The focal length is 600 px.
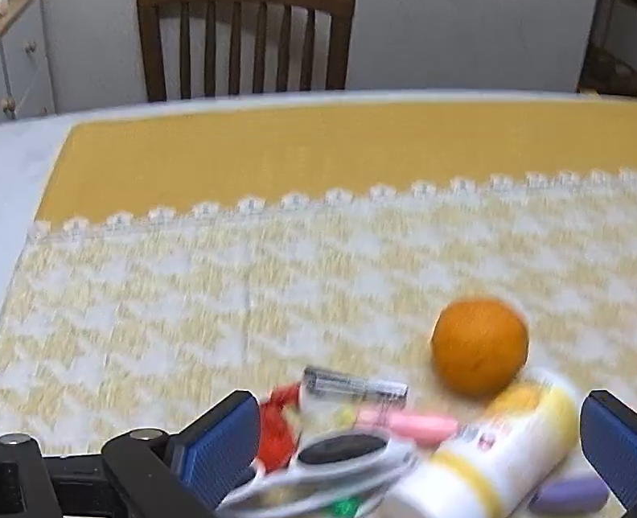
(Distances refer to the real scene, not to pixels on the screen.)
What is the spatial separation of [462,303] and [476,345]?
28 mm

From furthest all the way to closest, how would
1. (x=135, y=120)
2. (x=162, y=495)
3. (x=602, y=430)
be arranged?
(x=135, y=120)
(x=602, y=430)
(x=162, y=495)

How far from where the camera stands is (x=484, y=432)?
10.04 inches

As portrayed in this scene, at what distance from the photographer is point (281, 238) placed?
0.438 metres

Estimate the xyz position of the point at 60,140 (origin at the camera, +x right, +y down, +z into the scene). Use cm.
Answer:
(-26.3, -11.6, 56.1)

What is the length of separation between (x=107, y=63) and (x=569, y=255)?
108.6 centimetres

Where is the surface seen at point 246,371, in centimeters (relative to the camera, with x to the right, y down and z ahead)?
(-4.3, 6.4, 34.4)

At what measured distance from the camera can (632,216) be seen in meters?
0.469

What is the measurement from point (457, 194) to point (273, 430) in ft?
0.920

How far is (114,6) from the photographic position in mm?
1121

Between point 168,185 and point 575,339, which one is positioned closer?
point 575,339

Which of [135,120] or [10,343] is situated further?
[135,120]

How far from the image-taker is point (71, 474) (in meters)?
0.089

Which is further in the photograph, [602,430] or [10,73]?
[10,73]

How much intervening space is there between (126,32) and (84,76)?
0.446ft

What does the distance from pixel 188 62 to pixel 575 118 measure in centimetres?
85.3

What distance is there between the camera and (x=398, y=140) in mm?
557

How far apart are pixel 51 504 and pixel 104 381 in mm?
276

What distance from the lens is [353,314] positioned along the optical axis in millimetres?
379

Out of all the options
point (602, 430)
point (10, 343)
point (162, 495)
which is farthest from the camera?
point (10, 343)

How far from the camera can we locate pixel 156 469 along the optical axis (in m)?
0.092

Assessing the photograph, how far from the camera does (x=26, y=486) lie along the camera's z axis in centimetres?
7.9

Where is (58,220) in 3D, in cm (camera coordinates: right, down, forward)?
(-21.2, -3.0, 45.5)
